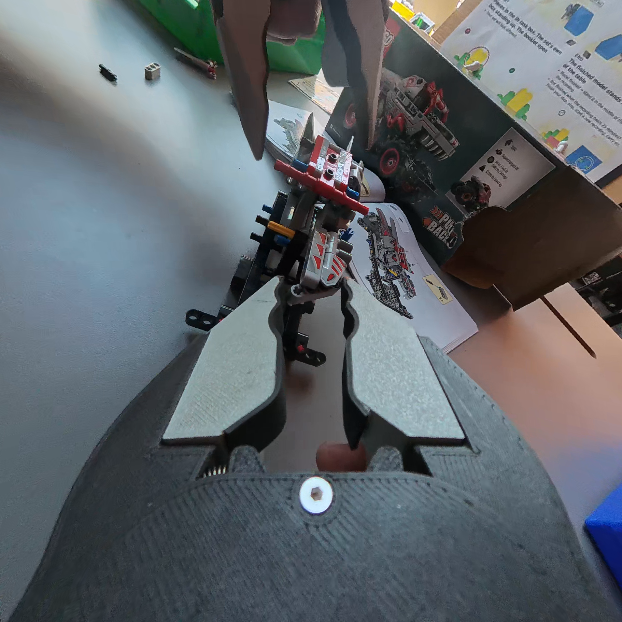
The distance from the camera to the spot at (250, 123) is 160 millimeters.
The distance from the camera to the spot at (206, 188) is 233 millimeters.
The distance from the camera to the spot at (524, 296) is 348 millimeters.
The distance from the camera to the spot at (416, 122) is 302 millimeters.
The distance from the camera to the spot at (510, 569) is 42 millimeters.
The distance from the camera to the spot at (150, 231) is 188 millimeters.
